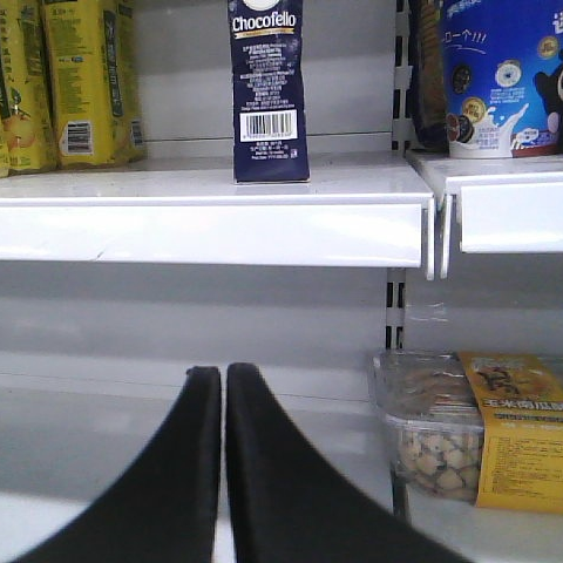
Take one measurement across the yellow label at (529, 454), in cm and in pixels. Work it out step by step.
Actual size ≈ 14.3 cm
Endpoints: (519, 355), (536, 510)
Size in pixels = √((536 - 519)² + (510 - 355)²) = 156 px
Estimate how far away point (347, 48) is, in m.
0.565
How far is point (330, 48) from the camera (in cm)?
56.9
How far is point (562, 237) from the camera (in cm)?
23.0
